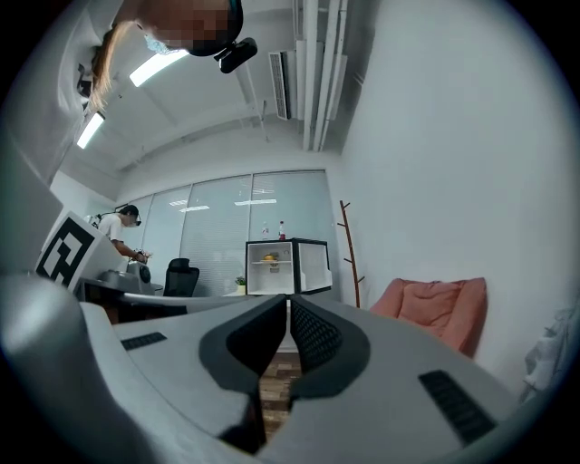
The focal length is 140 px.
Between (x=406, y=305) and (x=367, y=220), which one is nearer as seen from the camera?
(x=406, y=305)

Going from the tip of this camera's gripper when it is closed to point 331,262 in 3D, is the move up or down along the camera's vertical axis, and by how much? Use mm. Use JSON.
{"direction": "down", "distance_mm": 328}

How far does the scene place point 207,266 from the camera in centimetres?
157.0

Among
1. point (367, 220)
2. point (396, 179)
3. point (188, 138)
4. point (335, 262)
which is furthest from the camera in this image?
point (188, 138)

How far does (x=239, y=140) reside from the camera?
2.12 m

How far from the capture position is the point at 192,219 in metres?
1.76

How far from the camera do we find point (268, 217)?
1710 millimetres

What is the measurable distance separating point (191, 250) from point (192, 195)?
89.3 cm

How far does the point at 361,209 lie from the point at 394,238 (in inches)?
24.84

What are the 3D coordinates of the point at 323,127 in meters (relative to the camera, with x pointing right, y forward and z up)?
(0.424, 1.549, 1.362)

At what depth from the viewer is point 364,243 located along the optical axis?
141.0 centimetres

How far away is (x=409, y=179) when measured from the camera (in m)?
0.70

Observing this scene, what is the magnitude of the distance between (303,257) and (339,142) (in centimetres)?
197.2

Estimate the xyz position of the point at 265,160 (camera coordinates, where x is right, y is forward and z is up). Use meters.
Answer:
(-0.388, 1.958, 1.058)

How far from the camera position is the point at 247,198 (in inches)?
70.98

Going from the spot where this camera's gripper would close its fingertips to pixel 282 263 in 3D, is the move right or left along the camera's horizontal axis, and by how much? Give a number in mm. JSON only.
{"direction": "left", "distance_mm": 75}

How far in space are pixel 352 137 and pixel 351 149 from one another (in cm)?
16.2

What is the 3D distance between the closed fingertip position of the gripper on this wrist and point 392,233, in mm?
1148

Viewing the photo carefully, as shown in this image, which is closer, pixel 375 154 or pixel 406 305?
pixel 406 305

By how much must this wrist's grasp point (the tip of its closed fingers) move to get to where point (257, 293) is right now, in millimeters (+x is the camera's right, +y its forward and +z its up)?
(-264, 929, -466)

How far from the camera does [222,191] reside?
185.2cm

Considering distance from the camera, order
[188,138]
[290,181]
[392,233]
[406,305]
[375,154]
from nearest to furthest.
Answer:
[406,305] < [392,233] < [375,154] < [290,181] < [188,138]

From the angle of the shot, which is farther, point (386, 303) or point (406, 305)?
point (386, 303)

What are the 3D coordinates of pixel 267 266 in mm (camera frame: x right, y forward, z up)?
(-220, 1248, -352)

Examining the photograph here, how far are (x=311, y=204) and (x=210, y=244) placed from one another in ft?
4.67

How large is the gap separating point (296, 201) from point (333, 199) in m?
0.49

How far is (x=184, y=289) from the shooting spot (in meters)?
1.24
